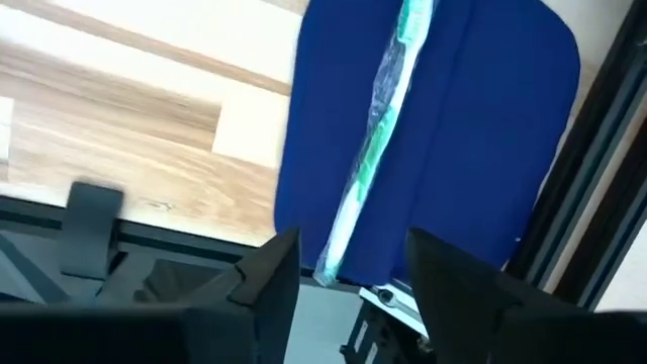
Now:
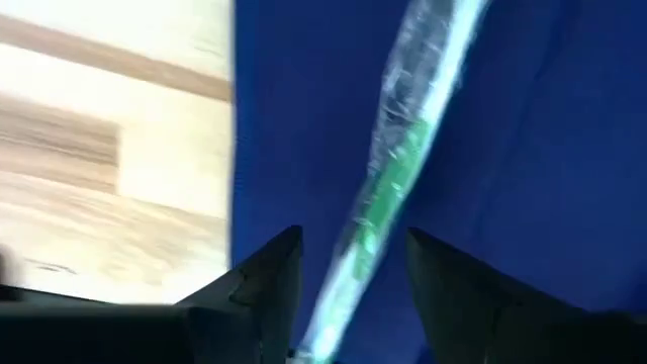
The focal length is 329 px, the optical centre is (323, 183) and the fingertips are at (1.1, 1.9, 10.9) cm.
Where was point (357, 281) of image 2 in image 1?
[358, 202]
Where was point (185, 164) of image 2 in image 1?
[258, 132]
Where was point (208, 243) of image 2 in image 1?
[265, 185]
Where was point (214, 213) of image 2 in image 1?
[271, 164]
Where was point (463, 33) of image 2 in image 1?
[411, 64]
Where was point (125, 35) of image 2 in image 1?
[236, 57]
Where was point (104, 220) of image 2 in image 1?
[200, 170]
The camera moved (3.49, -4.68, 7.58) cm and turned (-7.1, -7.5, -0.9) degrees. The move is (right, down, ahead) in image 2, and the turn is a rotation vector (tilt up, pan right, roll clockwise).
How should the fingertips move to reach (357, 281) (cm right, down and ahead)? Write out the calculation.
Match in image 1: (358, 202)
Lens distortion: small
Corrected for the turn = (358, 202) rotated by (7.1, 7.5, 0.9) degrees = (403, 162)
Disparity in y = 162 − 281 = -119 px
Pixels from centre = 162 − 183 = -21 px
Depth = (focal length × move down − pixels from centre × move ahead) ÷ disparity = (329 × (-4.68) − (-21) × 7.58) ÷ (-119) = (-1539.72 − (-159.18)) ÷ (-119) = -1380.54 ÷ (-119) = 11.6 cm
Right of the camera = (x − centre x) × depth ÷ focal length = (357 − 323) × 11.6 ÷ 329 = 1.2 cm
Down from the camera = (y − centre y) × depth ÷ focal length = (281 − 183) × 11.6 ÷ 329 = 3.5 cm
Offset = (right, down, depth) − fingertips = (1.2, 3.5, 11.6) − (1.1, 1.9, 10.9) = (0.1, 1.6, 0.7) cm
Is that point where the fingertips would close? maybe
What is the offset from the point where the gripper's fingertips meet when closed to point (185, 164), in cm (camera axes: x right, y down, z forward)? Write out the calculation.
Match in image 1: (258, 132)
Lens distortion: small
Corrected for the turn = (258, 132) rotated by (7.1, 7.5, 0.9) degrees = (302, 90)
Disparity in x = 302 − 185 = 117 px
Pixels from centre = 302 − 323 = -21 px
Depth = (focal length × move right − pixels from centre × move ahead) ÷ disparity = (329 × 3.49 − (-21) × 7.58) ÷ 117 = (1148.21 − (-159.18)) ÷ 117 = 1307.39 ÷ 117 = 11.2 cm
Right of the camera = (x − centre x) × depth ÷ focal length = (185 − 323) × 11.2 ÷ 329 = -4.7 cm
Down from the camera = (y − centre y) × depth ÷ focal length = (164 − 183) × 11.2 ÷ 329 = -0.6 cm
Offset = (right, down, depth) − fingertips = (-4.7, -0.6, 11.2) − (1.1, 1.9, 10.9) = (-5.8, -2.5, 0.3) cm
Is that point where the fingertips would close? no
